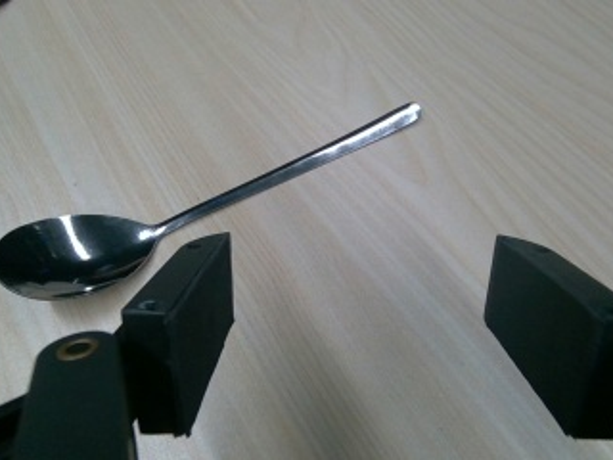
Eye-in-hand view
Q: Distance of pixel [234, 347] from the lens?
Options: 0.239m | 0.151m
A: 0.151m
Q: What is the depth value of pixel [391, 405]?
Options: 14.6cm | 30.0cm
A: 14.6cm
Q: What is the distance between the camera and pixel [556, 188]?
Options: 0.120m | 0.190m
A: 0.190m
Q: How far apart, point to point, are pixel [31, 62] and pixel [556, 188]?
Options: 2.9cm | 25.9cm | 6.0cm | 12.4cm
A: 25.9cm
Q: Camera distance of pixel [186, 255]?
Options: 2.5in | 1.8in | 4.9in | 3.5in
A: 3.5in
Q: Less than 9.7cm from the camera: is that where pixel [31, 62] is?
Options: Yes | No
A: No
